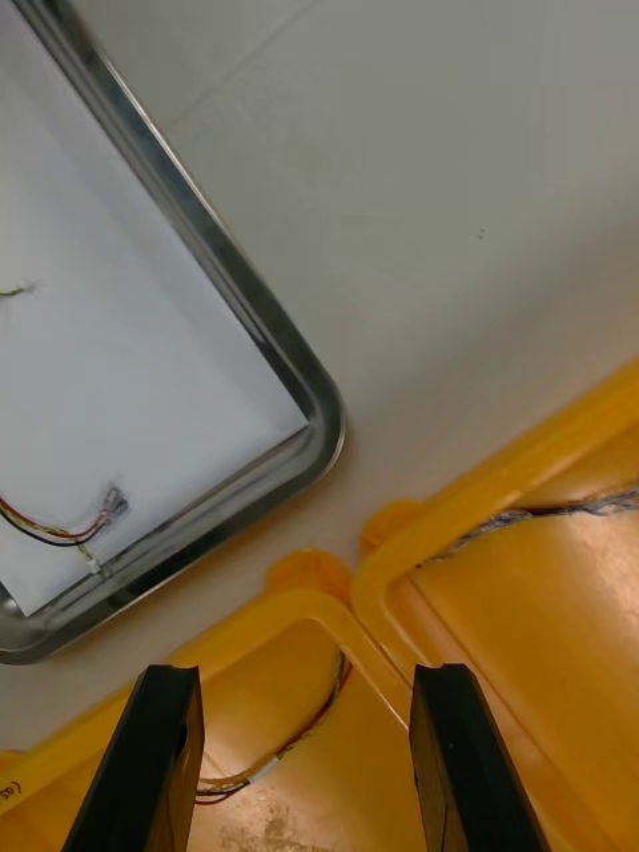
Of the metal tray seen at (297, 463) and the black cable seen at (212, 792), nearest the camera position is the metal tray.
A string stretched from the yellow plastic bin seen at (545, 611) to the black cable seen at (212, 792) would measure 0.24 m.
